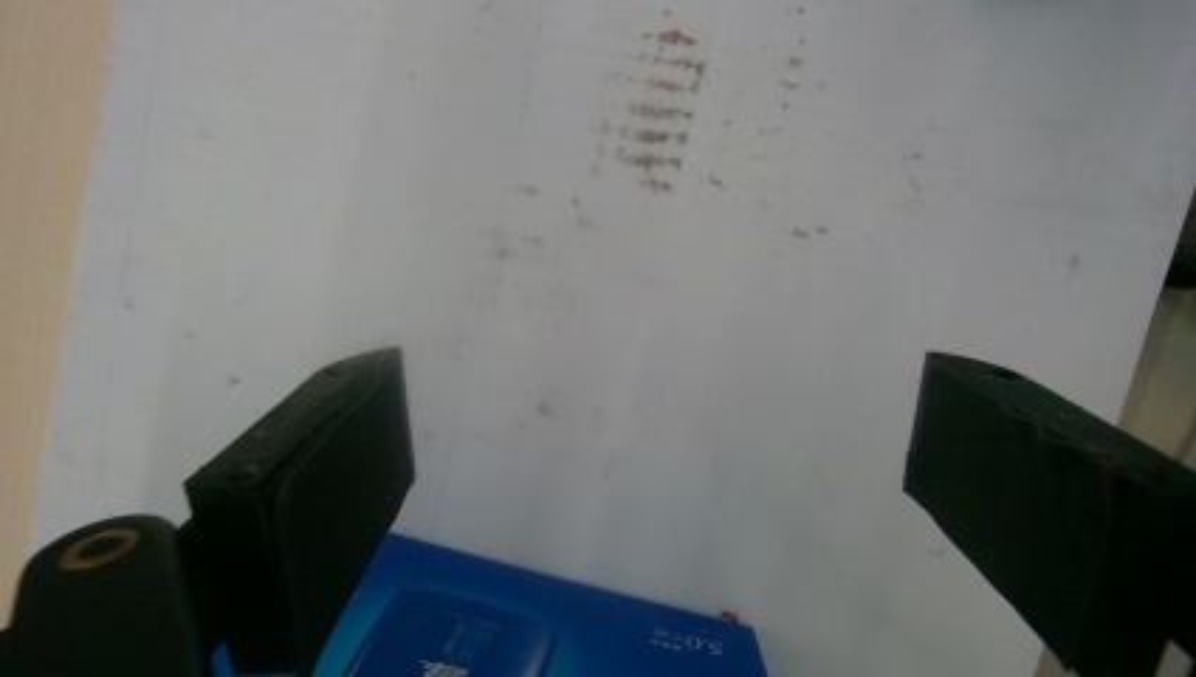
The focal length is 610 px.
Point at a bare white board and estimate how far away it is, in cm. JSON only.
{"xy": [667, 210], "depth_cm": 27.6}
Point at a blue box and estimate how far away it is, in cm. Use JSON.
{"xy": [455, 613], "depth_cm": 24.9}
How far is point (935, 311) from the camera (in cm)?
27.2
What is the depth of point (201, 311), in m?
0.292
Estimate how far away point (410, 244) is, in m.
0.284
